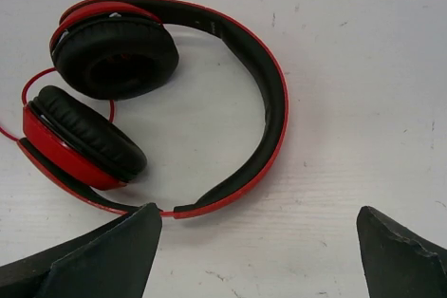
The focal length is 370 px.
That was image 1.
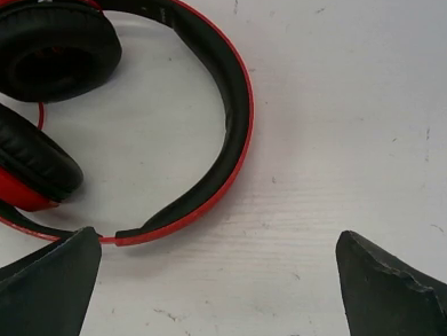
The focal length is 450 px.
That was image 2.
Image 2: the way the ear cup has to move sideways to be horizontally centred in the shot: right.
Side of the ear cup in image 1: left.
